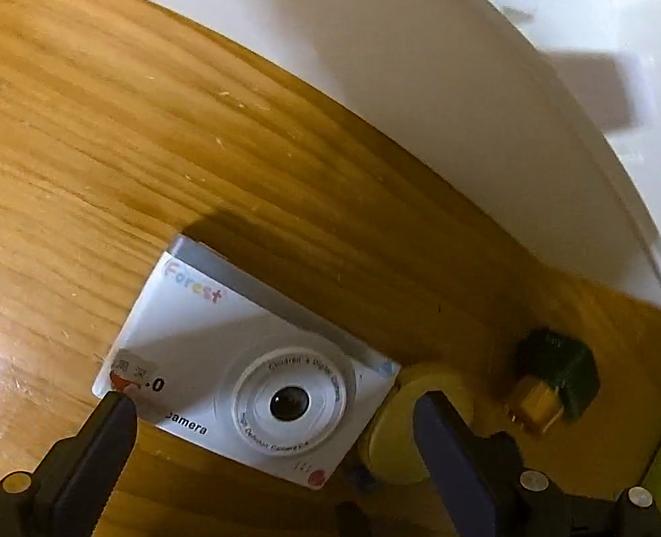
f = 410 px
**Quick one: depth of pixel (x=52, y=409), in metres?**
0.115 m

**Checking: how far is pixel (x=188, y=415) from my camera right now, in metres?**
0.115 m

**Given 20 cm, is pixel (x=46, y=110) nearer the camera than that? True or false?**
true

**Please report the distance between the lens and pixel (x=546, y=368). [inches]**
7.1 in

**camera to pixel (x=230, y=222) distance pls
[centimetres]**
13.4 cm

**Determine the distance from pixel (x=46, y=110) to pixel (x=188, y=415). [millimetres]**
110 mm

